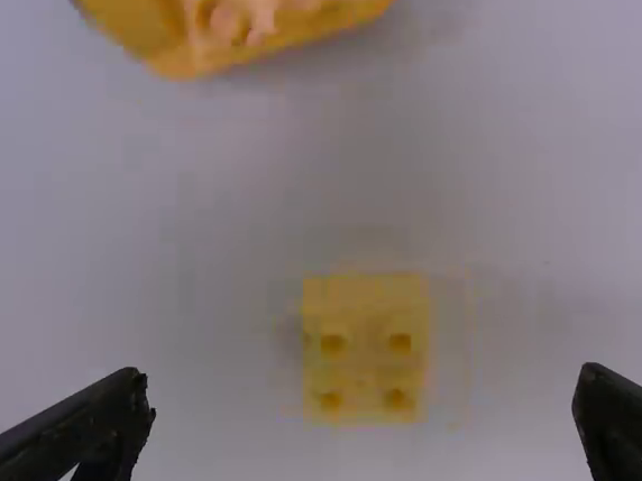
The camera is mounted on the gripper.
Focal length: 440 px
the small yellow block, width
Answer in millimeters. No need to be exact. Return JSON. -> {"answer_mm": 30}
